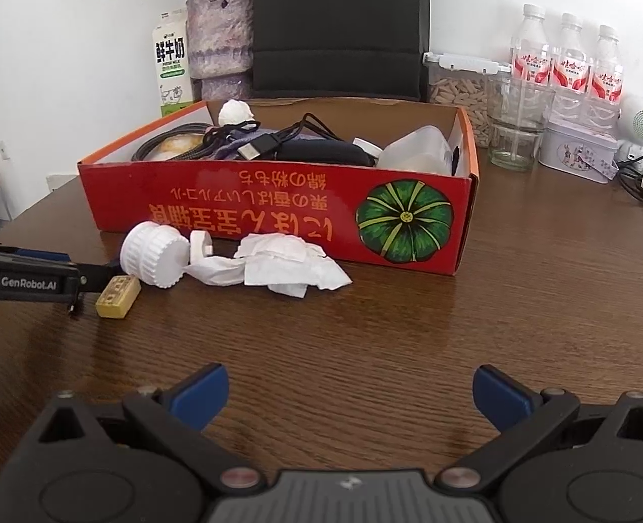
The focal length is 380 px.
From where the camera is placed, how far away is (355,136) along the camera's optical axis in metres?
0.429

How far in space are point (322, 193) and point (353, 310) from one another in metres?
0.073

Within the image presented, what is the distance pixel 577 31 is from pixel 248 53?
1.679 feet

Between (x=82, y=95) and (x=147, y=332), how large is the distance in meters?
0.968

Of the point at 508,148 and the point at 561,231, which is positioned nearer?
the point at 561,231

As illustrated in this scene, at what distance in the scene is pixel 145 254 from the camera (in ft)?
0.725

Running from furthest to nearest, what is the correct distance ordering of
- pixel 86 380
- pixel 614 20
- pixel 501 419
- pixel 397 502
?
pixel 614 20
pixel 86 380
pixel 501 419
pixel 397 502

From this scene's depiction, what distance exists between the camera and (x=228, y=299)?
23.1 cm

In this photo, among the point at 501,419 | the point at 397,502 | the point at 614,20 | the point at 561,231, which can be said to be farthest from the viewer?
the point at 614,20

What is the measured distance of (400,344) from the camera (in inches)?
7.64

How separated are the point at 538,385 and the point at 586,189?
334mm

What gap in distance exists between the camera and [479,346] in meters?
0.188

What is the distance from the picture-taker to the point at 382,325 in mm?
206

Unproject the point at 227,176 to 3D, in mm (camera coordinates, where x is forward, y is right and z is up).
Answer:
(241, -63, 57)

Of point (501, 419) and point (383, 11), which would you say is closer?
point (501, 419)

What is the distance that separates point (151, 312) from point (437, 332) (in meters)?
0.177

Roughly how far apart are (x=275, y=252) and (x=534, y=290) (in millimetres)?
171

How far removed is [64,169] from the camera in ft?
3.287

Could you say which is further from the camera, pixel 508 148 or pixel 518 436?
pixel 508 148

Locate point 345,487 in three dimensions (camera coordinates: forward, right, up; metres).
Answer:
(0.051, 0.003, -0.035)

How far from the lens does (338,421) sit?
158 millimetres

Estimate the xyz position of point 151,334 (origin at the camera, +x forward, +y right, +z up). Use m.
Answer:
(0.207, -0.103, -0.043)
